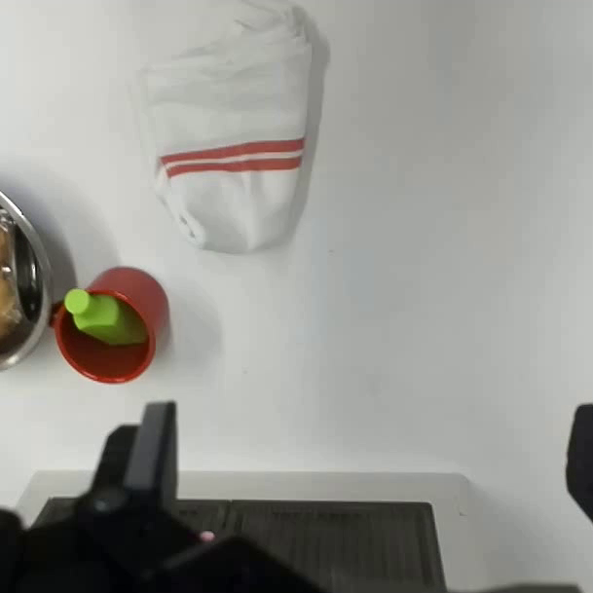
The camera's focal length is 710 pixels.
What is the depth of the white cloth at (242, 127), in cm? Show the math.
Real size: about 13.2 cm
Edge pixels: (149, 127), (308, 127)
Size in pixels = 308 - 149 = 159 px
Distance from the camera = focal length * real size / size in pixels = 710 * 13.2 / 159 = 58.9 cm
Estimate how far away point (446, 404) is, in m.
0.688
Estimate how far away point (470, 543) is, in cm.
63.8
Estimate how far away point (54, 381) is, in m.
0.749
